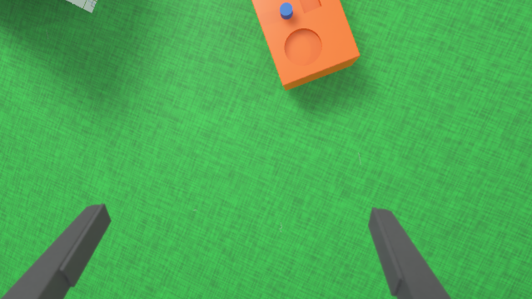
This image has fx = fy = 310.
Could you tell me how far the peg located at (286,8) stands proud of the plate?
1.1 centimetres

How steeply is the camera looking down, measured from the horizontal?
82 degrees

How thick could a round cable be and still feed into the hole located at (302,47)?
3.2 centimetres

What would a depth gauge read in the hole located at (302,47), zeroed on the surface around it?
0.5 centimetres

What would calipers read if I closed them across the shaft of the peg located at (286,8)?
1.1 centimetres

